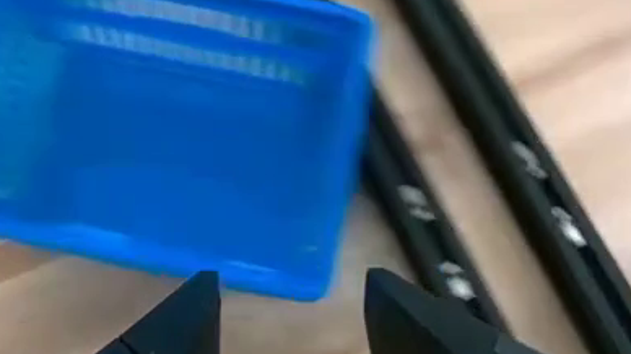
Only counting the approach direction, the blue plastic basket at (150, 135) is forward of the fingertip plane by 6 inches.
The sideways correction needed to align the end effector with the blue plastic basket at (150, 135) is 2 inches to the left.
